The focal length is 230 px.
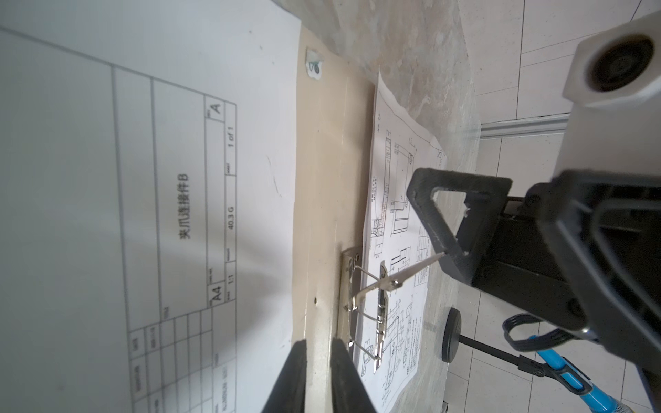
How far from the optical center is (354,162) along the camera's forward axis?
152 millimetres

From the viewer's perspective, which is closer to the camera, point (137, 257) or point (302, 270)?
point (137, 257)

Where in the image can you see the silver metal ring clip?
(382, 308)

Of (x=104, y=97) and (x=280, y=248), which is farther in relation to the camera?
(x=280, y=248)

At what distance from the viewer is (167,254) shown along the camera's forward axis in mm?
75

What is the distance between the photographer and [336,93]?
5.16 inches

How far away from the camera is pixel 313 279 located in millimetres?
133

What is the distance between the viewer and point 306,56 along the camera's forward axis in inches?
4.37

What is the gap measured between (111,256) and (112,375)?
33 mm

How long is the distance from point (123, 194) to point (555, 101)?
779 mm

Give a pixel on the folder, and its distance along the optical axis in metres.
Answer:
[322, 179], 0.129 metres

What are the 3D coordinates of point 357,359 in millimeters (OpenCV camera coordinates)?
(29, 99, 173)

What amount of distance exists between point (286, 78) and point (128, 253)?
0.087 meters

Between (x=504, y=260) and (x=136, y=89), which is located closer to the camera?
(x=136, y=89)

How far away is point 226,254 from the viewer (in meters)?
0.091

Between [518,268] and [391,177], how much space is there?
103mm

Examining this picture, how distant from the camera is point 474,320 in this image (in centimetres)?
64.8

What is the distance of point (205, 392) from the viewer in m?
0.090

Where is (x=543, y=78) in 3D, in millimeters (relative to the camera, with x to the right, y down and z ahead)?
(445, -262, 458)
